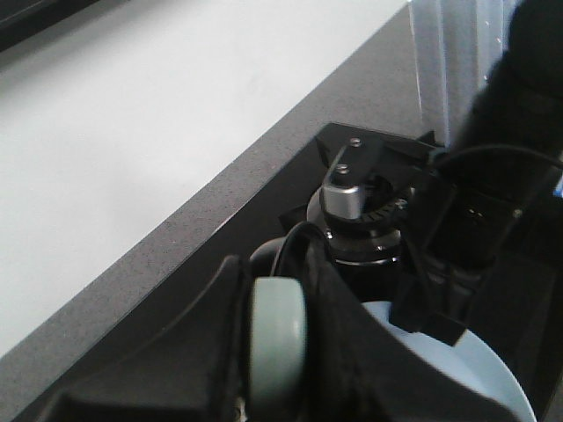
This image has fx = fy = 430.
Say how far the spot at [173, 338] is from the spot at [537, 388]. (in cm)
About 37.2 cm apart.
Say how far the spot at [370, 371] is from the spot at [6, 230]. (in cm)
About 53.5 cm apart.
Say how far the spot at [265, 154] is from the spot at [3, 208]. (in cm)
About 37.4 cm apart.
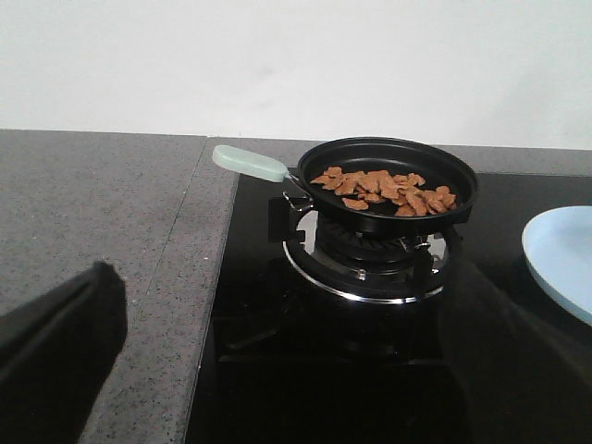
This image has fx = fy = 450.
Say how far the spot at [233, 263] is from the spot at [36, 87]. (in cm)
About 43.2 cm apart.
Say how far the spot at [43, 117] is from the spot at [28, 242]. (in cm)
About 29.1 cm apart.
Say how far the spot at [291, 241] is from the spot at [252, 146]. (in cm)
About 26.7 cm apart.
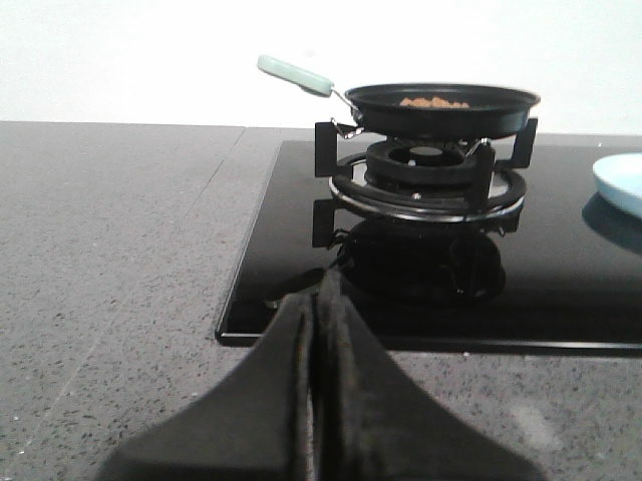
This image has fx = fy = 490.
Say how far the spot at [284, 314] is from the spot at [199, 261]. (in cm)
About 24.6 cm apart.
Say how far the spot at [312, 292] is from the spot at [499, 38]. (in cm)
About 54.2 cm apart.
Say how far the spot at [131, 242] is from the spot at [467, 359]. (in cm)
About 24.5 cm apart.
